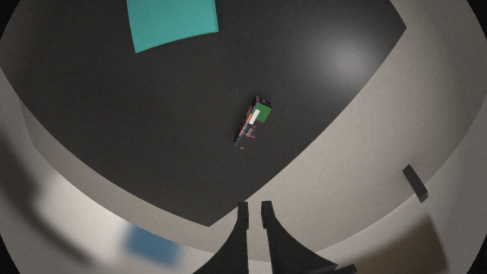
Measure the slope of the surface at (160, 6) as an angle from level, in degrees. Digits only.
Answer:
0
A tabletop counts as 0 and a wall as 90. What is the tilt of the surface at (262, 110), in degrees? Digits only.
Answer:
0
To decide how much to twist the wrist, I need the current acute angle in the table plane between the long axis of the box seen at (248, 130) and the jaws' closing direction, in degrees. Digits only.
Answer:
66
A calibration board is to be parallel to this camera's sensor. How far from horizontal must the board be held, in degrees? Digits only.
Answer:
36
